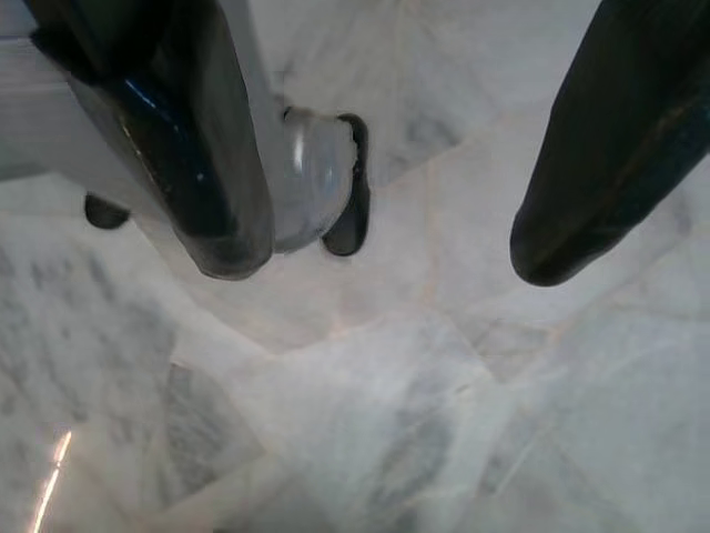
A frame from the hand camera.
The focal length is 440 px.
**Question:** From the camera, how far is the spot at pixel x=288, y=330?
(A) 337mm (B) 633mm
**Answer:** B

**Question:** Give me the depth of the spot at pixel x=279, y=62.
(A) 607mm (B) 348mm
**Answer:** A

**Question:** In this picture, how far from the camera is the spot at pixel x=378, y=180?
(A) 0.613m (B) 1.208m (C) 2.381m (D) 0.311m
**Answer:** A

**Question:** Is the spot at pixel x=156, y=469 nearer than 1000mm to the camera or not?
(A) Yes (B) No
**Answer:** A

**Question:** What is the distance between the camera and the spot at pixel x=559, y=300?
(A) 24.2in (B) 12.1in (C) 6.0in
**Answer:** A

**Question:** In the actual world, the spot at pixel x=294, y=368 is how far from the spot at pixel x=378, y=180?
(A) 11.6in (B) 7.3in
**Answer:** A

